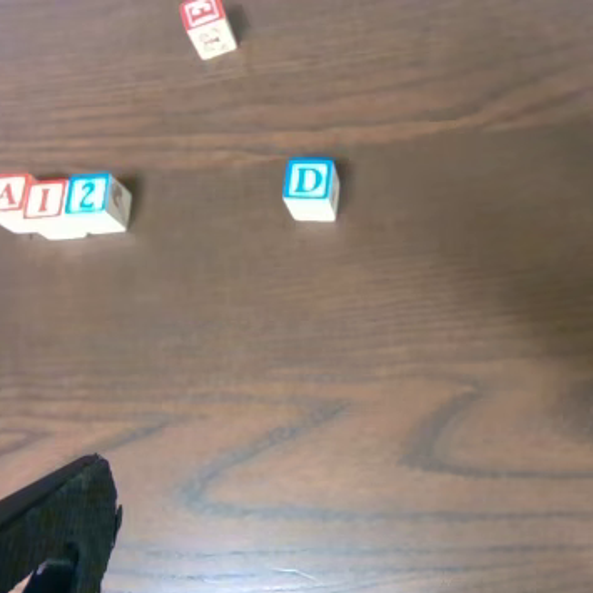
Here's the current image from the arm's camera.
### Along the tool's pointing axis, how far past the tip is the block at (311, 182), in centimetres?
27.6 cm

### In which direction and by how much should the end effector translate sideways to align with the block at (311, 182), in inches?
left by 1.6 in

